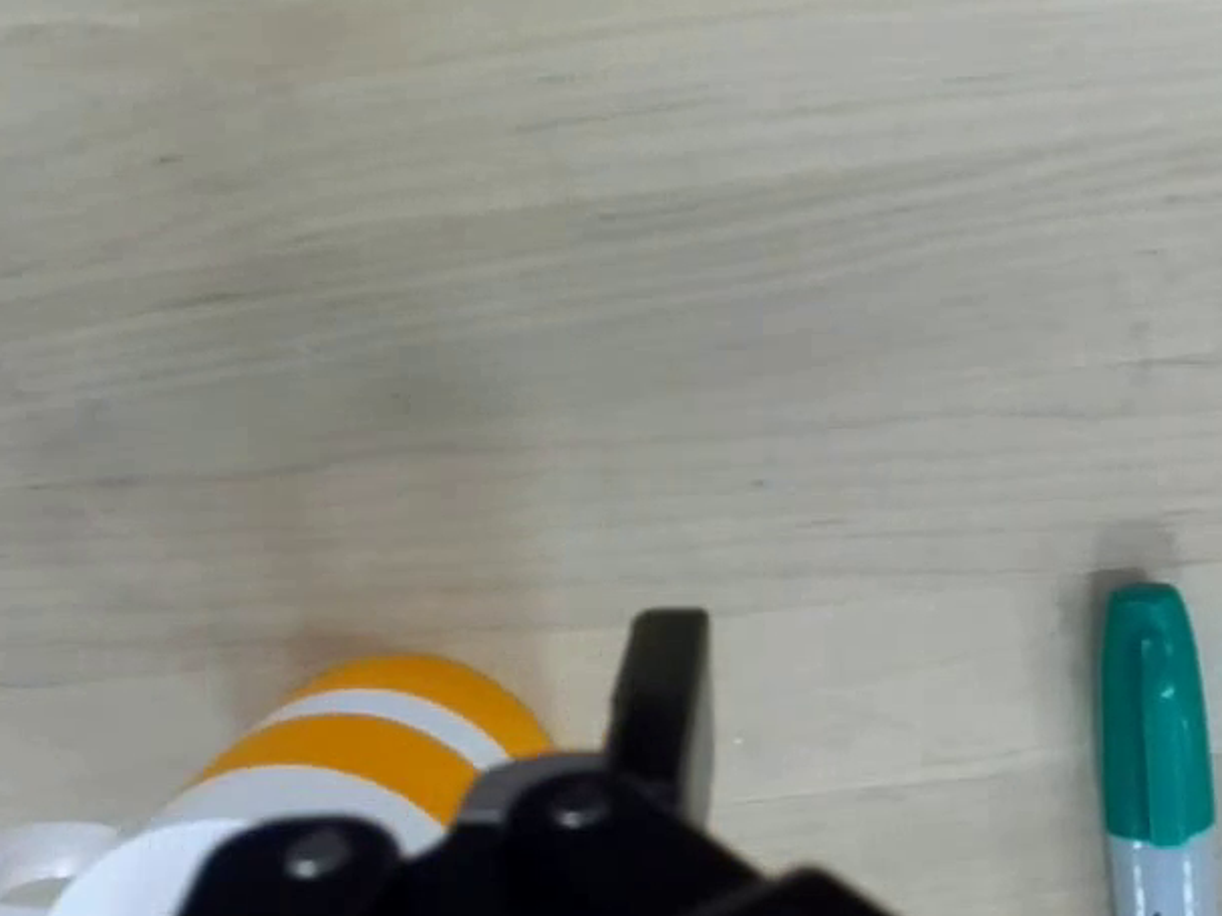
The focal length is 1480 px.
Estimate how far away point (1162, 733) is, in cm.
29.1
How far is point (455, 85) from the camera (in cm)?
27.8
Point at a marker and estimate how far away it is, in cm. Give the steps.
Location: (1154, 745)
Edges: (1102, 789), (1210, 779)
Size in the image = √((1210 - 1102)² + (789 - 779)²) = 108 px
Real size ≈ 2.1 cm
Distance = focal length · real size / size in the image = 1480 · 2.1 / 108 = 28.8 cm
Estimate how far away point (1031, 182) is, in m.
0.281
